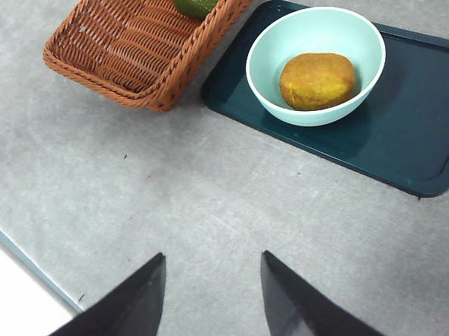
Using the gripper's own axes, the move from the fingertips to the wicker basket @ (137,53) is 97 mm left, 65 mm up and 376 mm forward.
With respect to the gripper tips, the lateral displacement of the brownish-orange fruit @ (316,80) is 95 mm right.
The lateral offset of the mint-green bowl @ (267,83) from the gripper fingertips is 56 mm right.
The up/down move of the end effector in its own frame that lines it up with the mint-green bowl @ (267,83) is 39 mm up.
